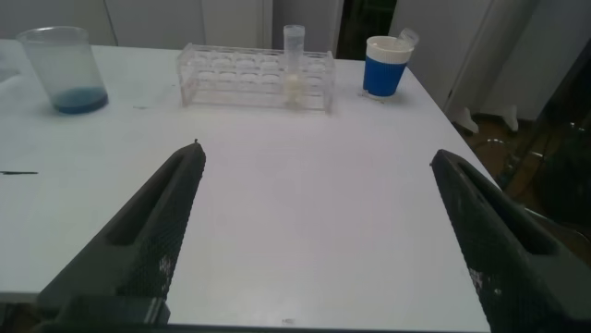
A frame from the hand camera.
Q: Determine whether the blue-and-white cup @ (389, 52) is wider than 0.03 m. Reply YES or NO.
A: YES
Q: Figure out the length of the blue-and-white cup @ (389, 52). (Unit: m) Reply in plain English.
A: In real life, the blue-and-white cup @ (389, 52) is about 0.100 m long.
Q: Tell me the distance between the camera and the blue-and-white cup @ (389, 52). (Unit: m) Reply in plain English.
A: Looking through the camera, the blue-and-white cup @ (389, 52) is about 0.476 m away.
